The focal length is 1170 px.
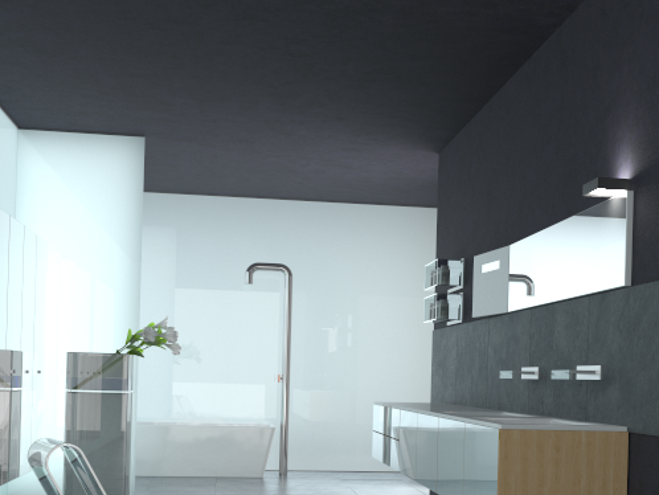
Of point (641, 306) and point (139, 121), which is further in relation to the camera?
point (139, 121)

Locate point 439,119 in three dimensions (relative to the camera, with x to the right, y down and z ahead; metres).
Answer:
(1.05, -1.20, 11.28)

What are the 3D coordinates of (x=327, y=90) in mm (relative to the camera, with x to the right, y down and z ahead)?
(-5, -1340, 10383)

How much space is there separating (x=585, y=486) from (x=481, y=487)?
0.65m

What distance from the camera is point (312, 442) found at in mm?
16304

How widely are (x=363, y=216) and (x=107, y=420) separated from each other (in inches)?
242

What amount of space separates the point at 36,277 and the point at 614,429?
6685 mm

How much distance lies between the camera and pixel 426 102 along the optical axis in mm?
10629

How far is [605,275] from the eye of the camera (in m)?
6.76

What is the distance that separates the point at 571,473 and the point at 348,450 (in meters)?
10.3

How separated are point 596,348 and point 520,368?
1.84 metres

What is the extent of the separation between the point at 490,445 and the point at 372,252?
10.3m

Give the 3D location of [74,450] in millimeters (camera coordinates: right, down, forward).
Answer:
(-1563, 1254, 7317)

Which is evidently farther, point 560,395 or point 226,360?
point 226,360

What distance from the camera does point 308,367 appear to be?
1641cm

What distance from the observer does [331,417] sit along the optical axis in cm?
1636

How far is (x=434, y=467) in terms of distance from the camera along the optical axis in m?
8.10

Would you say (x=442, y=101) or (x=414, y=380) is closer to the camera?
(x=442, y=101)

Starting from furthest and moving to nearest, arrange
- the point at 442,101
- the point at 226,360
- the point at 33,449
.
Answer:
the point at 226,360, the point at 442,101, the point at 33,449

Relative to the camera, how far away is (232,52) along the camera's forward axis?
30.6 ft

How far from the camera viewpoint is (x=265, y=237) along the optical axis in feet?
54.3

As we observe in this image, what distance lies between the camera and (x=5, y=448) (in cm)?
990

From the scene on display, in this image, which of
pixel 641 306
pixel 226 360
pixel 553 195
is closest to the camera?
pixel 641 306
